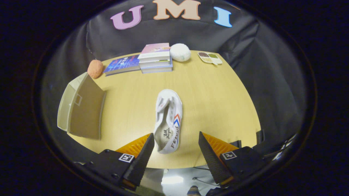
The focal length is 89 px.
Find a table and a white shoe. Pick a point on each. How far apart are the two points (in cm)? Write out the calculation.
Table: at (218, 103), depth ≈ 34.3 cm
White shoe: at (167, 121), depth ≈ 23.7 cm
Offset in the image plane ≈ 20.1 cm
Depth offset = 34.3 − 23.7 = 10.6 cm
Distance = √(offset in the image plane² + depth offset²) = √(20.1² + 10.6²) = 22.7 cm
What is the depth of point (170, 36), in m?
0.552
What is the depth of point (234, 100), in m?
0.352
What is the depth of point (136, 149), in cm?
8.5
